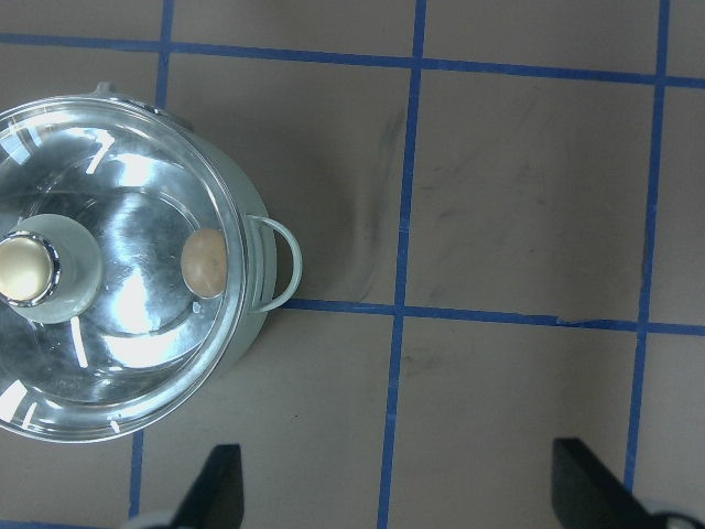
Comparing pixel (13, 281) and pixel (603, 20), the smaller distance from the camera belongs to pixel (13, 281).
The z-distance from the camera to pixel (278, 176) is 49.0 cm.
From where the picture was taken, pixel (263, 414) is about 49.5 cm away.
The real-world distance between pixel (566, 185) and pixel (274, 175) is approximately 28.2 cm.
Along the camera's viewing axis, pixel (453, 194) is 49.1 cm out.
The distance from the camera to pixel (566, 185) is 49.1 cm.
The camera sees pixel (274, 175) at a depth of 49.0 cm.
